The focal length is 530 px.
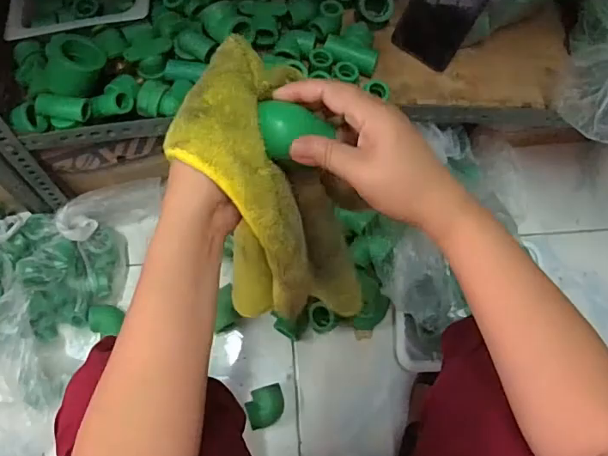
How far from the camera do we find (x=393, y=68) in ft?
2.166

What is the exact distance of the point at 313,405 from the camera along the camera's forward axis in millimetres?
784

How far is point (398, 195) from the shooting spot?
1.096ft

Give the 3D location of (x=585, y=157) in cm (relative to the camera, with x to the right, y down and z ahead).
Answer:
(61.3, -16.0, 101.6)

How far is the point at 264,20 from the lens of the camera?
0.605 metres

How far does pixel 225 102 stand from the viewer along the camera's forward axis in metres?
0.346

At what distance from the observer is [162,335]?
32.1cm

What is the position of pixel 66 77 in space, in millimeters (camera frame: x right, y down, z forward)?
(-273, -187, 570)

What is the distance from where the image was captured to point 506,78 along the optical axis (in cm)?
67.8

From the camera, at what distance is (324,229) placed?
507mm

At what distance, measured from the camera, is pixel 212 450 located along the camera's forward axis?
0.405 meters

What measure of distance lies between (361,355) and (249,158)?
21.71 inches

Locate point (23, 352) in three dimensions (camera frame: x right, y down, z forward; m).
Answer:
(-0.421, 0.187, 0.703)
